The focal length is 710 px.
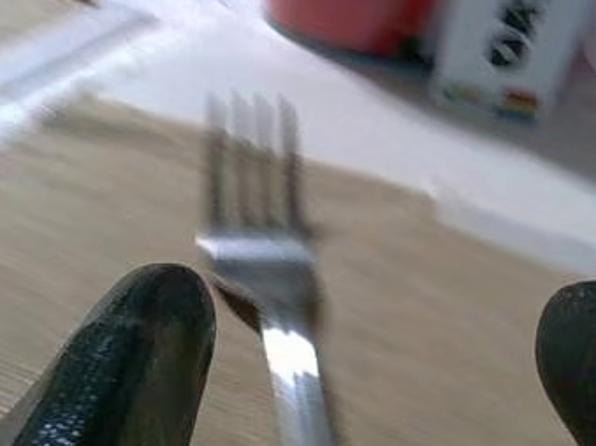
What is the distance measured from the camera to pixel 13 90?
0.740 feet

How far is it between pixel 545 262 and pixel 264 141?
93 mm

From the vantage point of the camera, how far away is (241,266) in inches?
6.52

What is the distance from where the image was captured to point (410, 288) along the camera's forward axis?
0.554 ft

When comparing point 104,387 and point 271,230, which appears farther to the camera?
point 271,230

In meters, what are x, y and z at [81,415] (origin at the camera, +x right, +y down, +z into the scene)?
(-0.019, 0.017, 0.063)

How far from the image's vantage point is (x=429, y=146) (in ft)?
0.793

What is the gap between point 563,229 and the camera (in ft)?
0.683

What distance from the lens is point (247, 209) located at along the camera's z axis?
0.188 m

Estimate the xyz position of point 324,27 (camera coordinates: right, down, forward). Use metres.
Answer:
(0.011, -0.082, 0.302)

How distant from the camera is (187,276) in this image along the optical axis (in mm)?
96

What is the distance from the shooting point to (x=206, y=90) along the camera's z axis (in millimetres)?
254

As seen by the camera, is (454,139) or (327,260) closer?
(327,260)

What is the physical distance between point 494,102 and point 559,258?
94 millimetres

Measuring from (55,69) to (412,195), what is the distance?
130mm

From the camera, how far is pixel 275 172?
207 millimetres

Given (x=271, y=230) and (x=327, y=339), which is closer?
(x=327, y=339)

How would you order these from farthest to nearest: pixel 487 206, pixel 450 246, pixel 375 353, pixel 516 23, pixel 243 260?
1. pixel 516 23
2. pixel 487 206
3. pixel 450 246
4. pixel 243 260
5. pixel 375 353

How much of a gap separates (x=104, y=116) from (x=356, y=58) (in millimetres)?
127

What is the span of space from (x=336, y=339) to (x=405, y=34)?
0.185 meters

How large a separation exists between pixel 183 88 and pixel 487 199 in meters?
0.112

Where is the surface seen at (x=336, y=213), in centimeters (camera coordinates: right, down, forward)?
(1.1, -0.3, 19.4)

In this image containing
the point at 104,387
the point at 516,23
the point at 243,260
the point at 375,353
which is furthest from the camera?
the point at 516,23
